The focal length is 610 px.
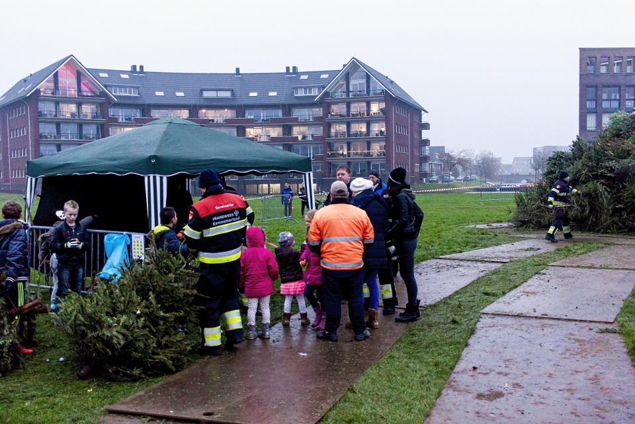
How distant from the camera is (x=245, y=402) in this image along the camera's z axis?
4.81 meters

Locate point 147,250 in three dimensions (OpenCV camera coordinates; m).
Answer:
(-1.72, 0.39, 6.19)

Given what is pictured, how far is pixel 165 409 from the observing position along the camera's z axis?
4715mm

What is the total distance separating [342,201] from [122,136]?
554cm

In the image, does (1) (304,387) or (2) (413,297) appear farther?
(2) (413,297)

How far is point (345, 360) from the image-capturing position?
19.3ft

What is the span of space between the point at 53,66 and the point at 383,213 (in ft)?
212

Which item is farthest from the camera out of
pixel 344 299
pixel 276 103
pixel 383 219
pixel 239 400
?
pixel 276 103

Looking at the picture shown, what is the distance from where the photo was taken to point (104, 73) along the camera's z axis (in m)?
70.1

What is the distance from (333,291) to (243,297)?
1.81m

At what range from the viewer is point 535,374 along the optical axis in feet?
17.5

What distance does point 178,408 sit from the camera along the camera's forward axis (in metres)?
4.72

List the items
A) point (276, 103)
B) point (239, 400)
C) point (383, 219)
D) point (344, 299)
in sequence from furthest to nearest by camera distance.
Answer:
point (276, 103), point (344, 299), point (383, 219), point (239, 400)

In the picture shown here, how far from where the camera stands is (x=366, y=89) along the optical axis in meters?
67.6

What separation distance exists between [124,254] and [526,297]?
212 inches

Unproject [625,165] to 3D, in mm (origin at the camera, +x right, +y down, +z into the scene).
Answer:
(8130, -1231, 16219)

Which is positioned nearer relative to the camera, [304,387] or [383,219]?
[304,387]

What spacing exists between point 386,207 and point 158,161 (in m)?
3.72

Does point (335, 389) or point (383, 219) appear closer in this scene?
point (335, 389)

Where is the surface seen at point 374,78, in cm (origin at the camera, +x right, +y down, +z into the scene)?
(613, -1446, 6662)

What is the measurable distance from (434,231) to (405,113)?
5635 centimetres

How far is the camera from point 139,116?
6881 centimetres

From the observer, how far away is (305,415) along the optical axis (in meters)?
4.51
